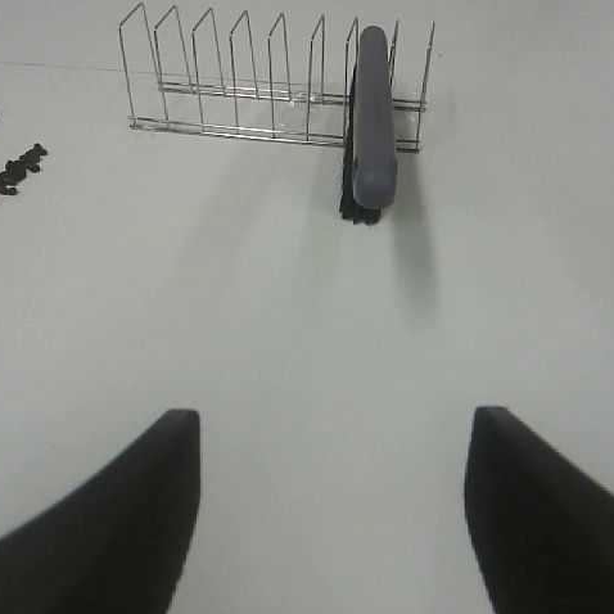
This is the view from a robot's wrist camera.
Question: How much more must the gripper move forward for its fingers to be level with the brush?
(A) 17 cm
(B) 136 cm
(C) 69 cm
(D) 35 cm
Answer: (D)

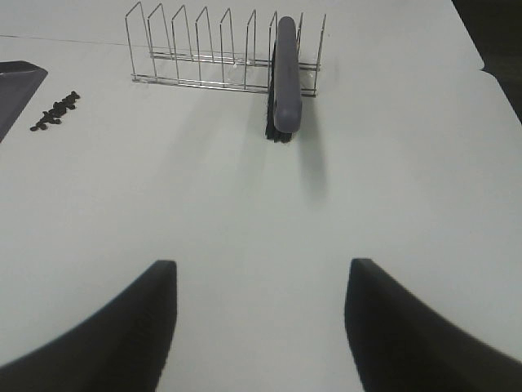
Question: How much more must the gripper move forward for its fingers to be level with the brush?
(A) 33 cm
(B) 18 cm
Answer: (A)

